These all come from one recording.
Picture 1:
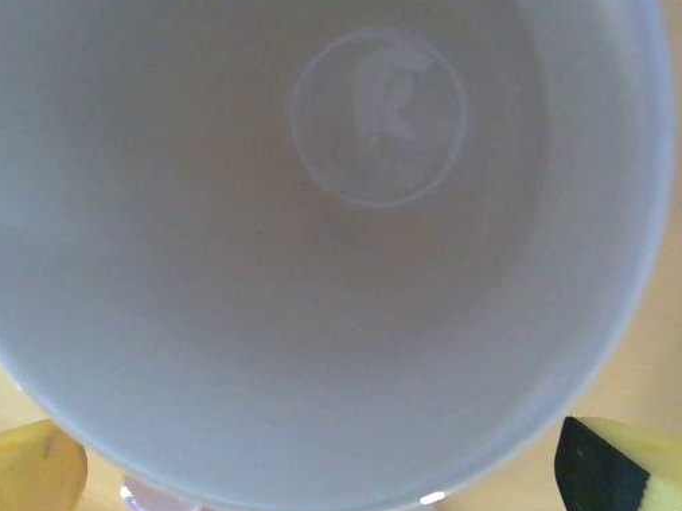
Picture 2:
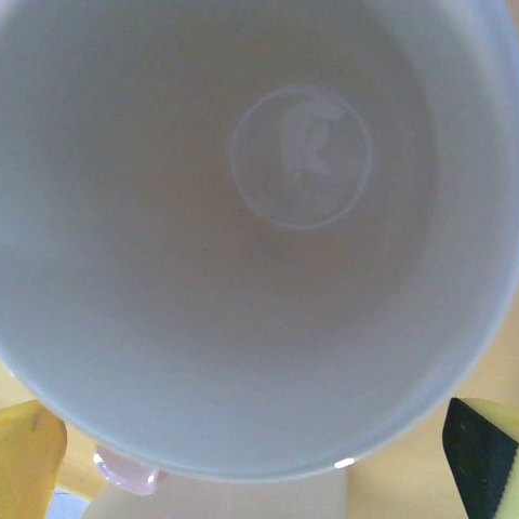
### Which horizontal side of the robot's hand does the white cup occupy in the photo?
left

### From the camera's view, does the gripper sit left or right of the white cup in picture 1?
right

